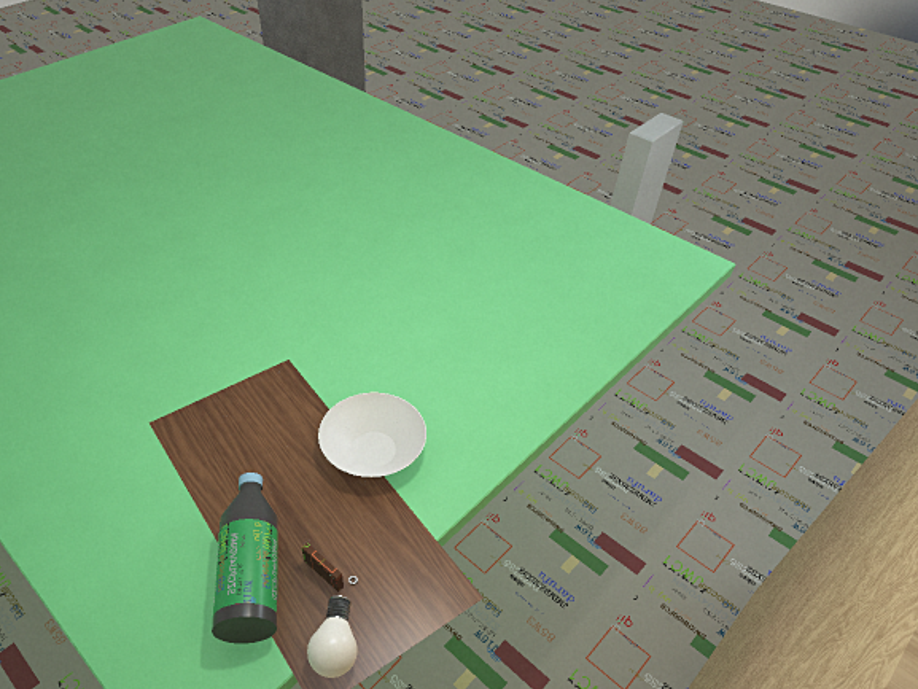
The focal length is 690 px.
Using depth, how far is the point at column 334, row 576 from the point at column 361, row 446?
~216 millimeters
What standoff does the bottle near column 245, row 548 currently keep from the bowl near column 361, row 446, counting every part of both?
~83 millimeters
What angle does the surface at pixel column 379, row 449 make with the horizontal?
~0 degrees
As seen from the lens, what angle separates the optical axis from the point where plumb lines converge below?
~46 degrees
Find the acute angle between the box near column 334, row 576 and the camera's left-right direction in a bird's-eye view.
~39 degrees
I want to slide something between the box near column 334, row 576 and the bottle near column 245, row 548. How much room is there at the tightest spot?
~28 millimeters
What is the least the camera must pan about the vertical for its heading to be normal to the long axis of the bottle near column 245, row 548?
~80 degrees
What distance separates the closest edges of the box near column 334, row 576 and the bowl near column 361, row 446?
~107 millimeters
